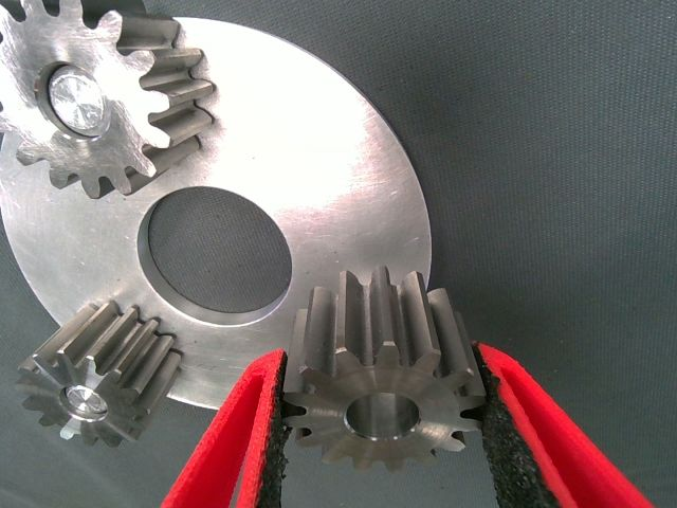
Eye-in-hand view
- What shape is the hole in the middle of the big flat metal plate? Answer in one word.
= Round
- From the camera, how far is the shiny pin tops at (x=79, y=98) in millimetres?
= 83
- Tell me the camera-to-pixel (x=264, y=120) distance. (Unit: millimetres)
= 107
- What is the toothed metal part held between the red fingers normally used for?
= It is a gear, normally used to pass turning motion from one part of a machine to another.
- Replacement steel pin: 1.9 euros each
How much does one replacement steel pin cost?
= 1.9 euros
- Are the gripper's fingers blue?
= No, the gripper's fingers are red with black pads.
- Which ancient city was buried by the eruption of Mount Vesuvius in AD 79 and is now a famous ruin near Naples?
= Pompeii was buried by the eruption of Mount Vesuvius in AD 79.
